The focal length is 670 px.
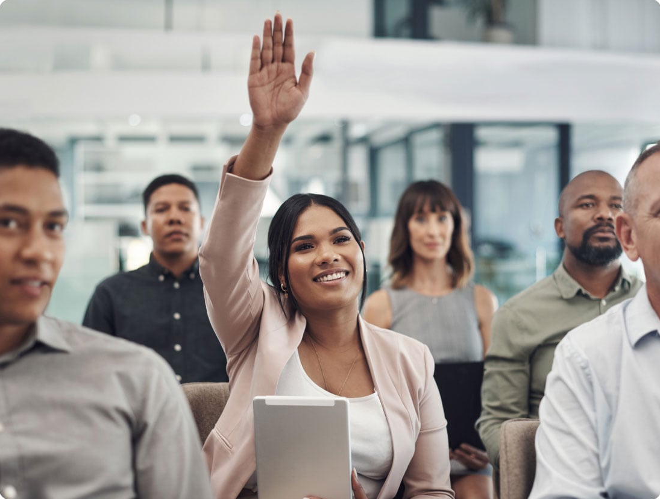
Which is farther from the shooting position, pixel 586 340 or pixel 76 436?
pixel 586 340

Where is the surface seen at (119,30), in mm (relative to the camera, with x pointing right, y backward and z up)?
(-1749, -5548, 1817)

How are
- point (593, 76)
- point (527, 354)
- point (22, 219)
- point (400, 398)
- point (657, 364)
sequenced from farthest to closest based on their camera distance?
point (593, 76) > point (527, 354) > point (400, 398) > point (657, 364) > point (22, 219)

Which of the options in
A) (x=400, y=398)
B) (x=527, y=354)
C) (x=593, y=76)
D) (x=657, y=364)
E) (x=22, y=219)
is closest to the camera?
(x=22, y=219)

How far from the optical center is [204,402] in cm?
194

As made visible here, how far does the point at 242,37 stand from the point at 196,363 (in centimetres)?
379

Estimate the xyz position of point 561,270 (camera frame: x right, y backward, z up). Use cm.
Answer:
(80, -230, -7)

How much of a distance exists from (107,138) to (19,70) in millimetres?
852

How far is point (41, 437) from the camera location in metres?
1.05

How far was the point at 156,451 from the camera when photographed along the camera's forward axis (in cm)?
110

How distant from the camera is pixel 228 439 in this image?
163cm

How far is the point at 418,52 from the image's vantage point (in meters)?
5.80

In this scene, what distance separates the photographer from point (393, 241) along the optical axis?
10.7 feet

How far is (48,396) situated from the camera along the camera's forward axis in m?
1.07

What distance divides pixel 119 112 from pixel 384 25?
2.59 meters

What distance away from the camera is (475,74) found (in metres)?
6.02

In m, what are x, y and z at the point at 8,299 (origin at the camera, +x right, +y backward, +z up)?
(-0.49, -1.03, -0.08)

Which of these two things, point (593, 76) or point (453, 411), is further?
point (593, 76)

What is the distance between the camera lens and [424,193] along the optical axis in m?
3.18

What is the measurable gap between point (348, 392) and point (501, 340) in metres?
0.73

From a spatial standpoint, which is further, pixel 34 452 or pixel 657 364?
pixel 657 364

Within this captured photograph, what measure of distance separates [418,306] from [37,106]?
12.9 feet

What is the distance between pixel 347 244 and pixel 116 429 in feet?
2.92
